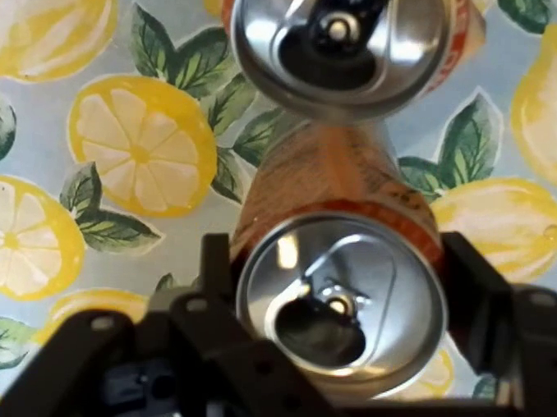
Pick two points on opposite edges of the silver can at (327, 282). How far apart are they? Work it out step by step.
True size ≈ 4.9 cm
Opposite edges: (271, 232), (423, 368)
Size in the image = sqrt((423 - 271)^2 + (368 - 232)^2) = 204 px
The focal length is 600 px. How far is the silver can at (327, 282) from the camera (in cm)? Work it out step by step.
Depth = focal length * true size / size in the image = 600 * 4.9 / 204 = 14.4 cm
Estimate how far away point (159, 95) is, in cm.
30.0
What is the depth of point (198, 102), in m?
0.300
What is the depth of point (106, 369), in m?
0.105
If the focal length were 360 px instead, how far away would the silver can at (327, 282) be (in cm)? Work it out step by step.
Depth = focal length * true size / size in the image = 360 * 4.9 / 204 = 8.6 cm
